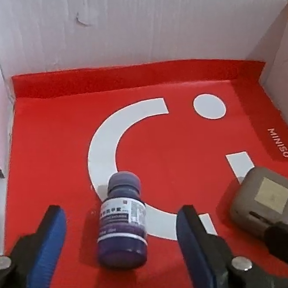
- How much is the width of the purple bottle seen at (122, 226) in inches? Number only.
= 1.0
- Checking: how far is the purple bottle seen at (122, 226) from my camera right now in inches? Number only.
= 5.4
